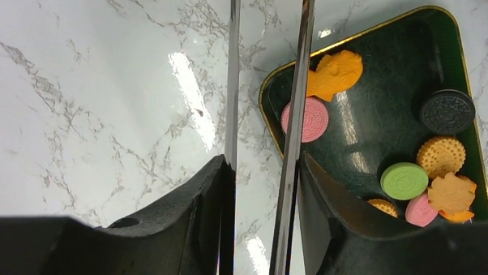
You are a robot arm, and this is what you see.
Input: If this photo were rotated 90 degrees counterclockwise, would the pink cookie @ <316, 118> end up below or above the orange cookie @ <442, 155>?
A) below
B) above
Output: A
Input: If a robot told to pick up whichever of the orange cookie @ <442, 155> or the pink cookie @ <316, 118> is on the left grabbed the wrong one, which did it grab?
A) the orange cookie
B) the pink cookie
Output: A
